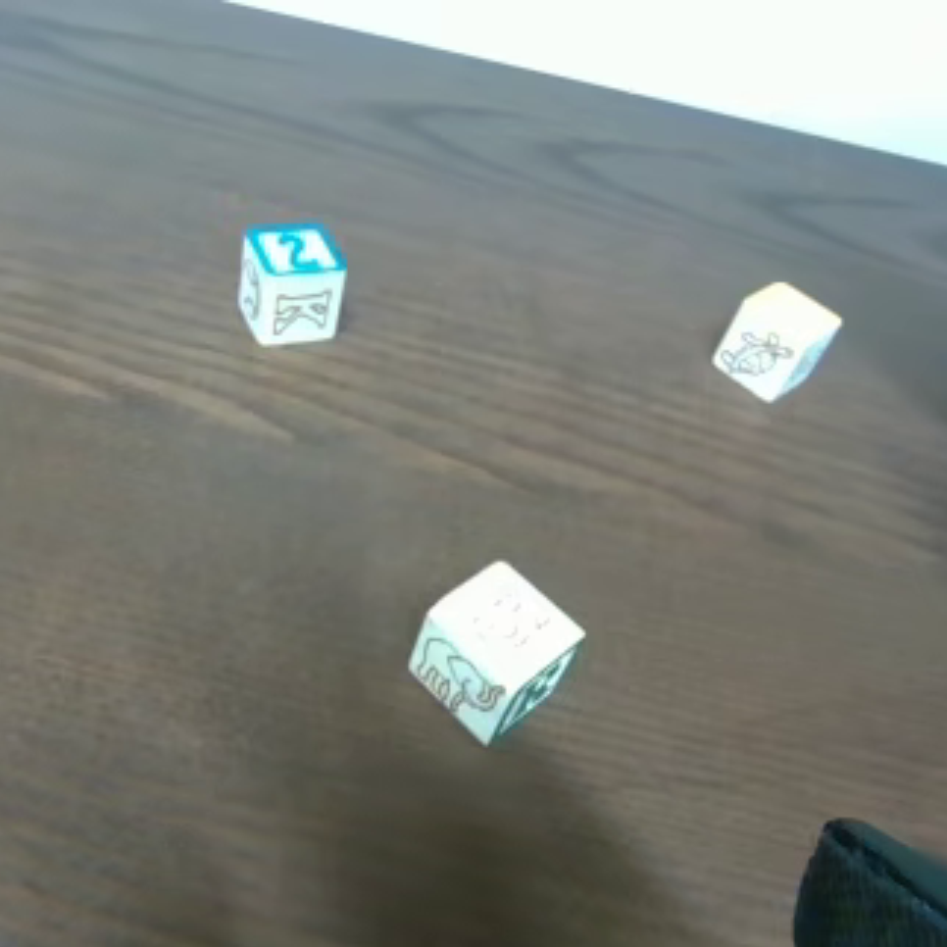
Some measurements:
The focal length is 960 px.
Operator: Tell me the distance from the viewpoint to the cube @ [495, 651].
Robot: 0.234m.
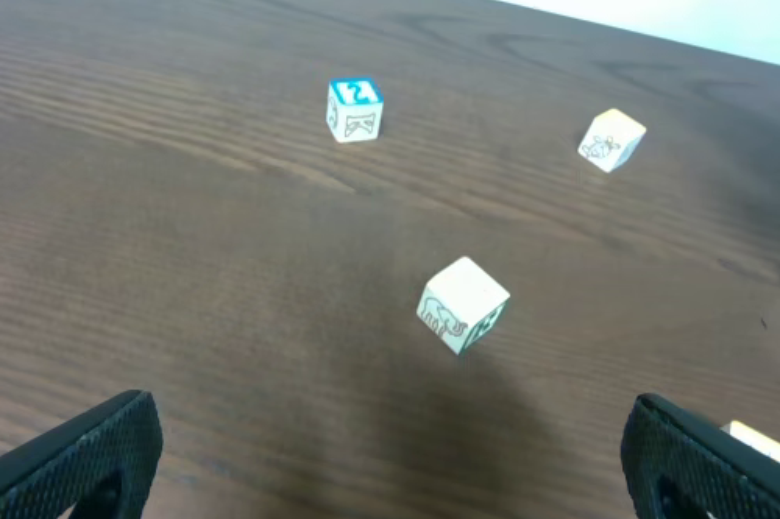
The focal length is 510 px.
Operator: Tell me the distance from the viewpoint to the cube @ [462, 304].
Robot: 0.234m.
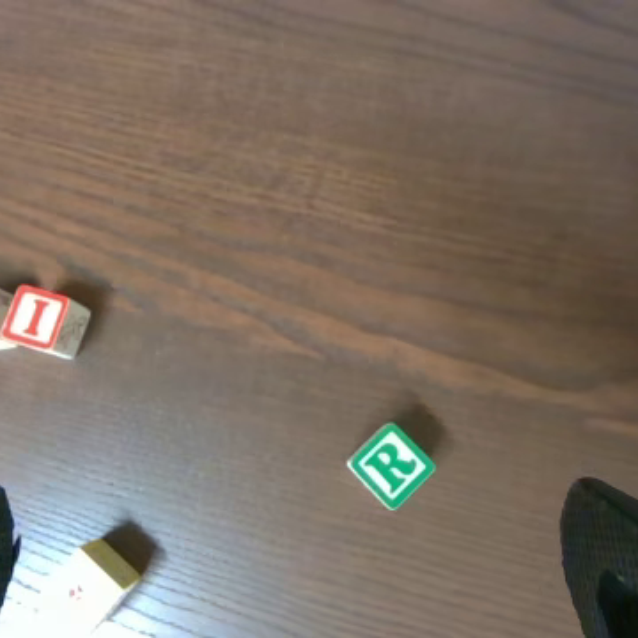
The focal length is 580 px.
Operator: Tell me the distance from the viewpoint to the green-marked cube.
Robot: 0.269m.
